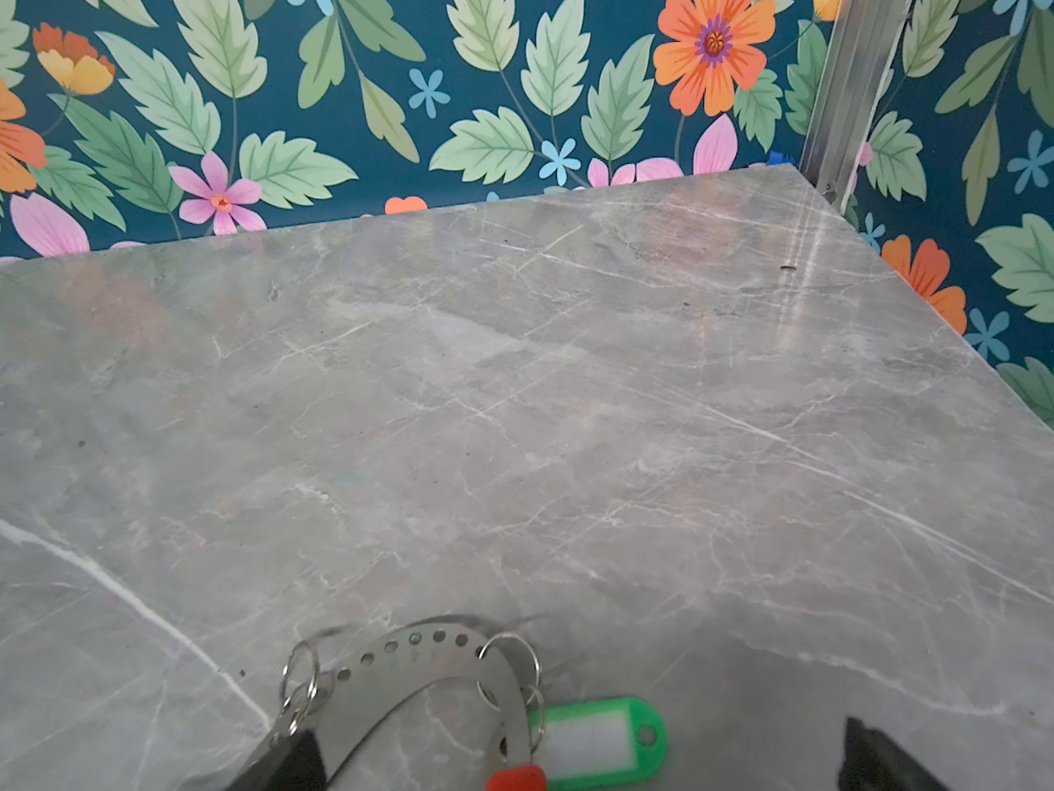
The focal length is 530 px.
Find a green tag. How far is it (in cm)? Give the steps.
Position in the image: (601, 748)
Opposite edges: (533, 754), (665, 733)
Size in the image = sqrt((665 - 533)^2 + (754 - 733)^2) = 134 px
True size ≈ 4.1 cm
Distance from the camera = focal length * true size / size in the image = 530 * 4.1 / 134 = 16.2 cm
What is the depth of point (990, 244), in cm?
32.2
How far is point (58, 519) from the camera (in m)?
0.224
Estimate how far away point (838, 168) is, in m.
0.425
